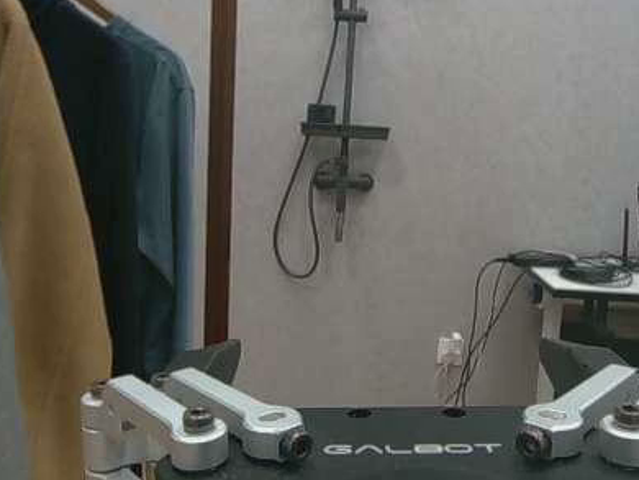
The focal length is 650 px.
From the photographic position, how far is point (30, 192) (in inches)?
25.48

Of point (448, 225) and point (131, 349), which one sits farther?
point (448, 225)

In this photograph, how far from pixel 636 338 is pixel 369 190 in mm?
910

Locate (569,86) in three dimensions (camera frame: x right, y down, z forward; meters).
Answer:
(0.803, -0.494, 1.999)

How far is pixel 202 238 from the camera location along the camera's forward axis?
7.150 ft

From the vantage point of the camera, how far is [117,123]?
759mm

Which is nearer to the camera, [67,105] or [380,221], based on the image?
[67,105]

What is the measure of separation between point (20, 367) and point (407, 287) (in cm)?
159.3

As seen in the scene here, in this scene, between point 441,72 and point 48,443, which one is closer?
point 48,443

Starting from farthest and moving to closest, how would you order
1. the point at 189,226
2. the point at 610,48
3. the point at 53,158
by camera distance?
the point at 610,48 → the point at 189,226 → the point at 53,158

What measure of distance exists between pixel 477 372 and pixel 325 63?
3.700 ft

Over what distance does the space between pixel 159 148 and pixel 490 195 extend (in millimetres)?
1432

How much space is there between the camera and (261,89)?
6.838ft

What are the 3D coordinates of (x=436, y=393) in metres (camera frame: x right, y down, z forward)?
(0.397, 0.517, 2.181)

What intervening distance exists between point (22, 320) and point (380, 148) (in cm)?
155.5

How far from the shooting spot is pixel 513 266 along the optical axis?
6.740 ft

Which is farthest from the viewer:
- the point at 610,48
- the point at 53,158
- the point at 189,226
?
the point at 610,48

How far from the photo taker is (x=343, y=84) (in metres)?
2.061

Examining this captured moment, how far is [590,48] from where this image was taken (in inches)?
77.79

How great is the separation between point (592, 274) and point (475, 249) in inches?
18.63

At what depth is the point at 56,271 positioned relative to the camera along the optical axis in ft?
2.174

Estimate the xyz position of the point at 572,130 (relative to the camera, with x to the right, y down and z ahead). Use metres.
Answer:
(0.818, -0.354, 2.019)

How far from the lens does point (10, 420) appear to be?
57.3cm
